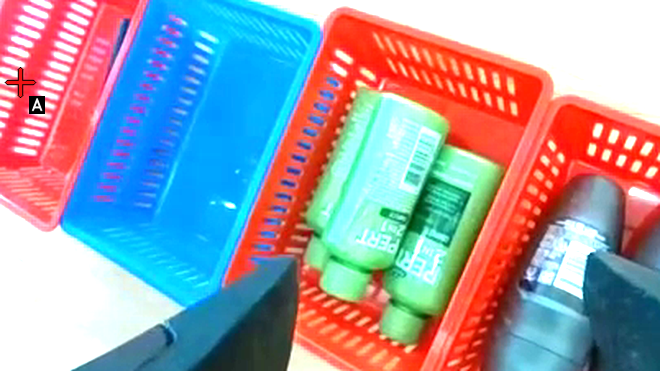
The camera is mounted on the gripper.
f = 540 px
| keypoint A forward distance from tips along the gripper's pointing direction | 258 millimeters. |
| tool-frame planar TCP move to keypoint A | 264 millimeters to the left, then 2 millimeters up. |
